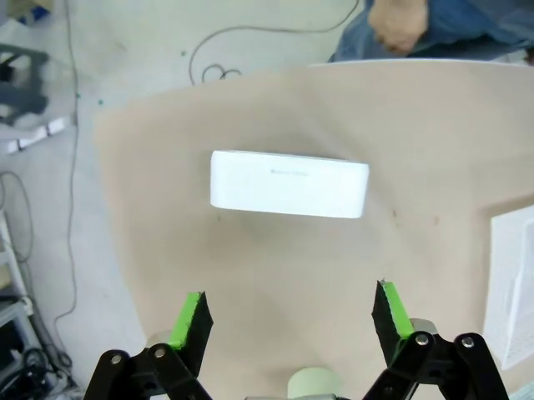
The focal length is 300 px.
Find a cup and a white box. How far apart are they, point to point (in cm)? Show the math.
Cup: pixel (313, 384), depth: about 32.0 cm
White box: pixel (287, 184), depth: about 24.5 cm
Offset across the image: about 23.8 cm
Depth offset = 32.0 - 24.5 = 7.5 cm
Straight-line distance = sqrt(offset across the image^2 + depth offset^2) = sqrt(23.8^2 + 7.5^2) = 25.0 cm
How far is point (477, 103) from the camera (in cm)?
30.1
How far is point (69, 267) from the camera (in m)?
1.305
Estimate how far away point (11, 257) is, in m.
1.279
